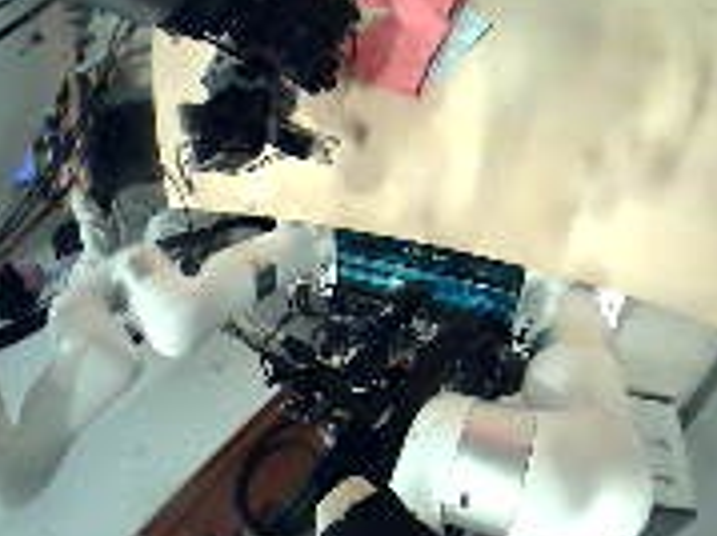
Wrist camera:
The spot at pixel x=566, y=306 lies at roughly 278 millimeters from the camera.
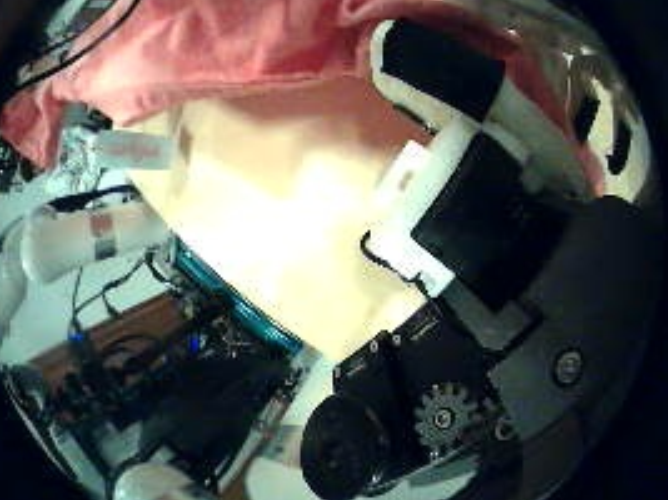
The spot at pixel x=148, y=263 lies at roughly 323 millimeters from the camera.
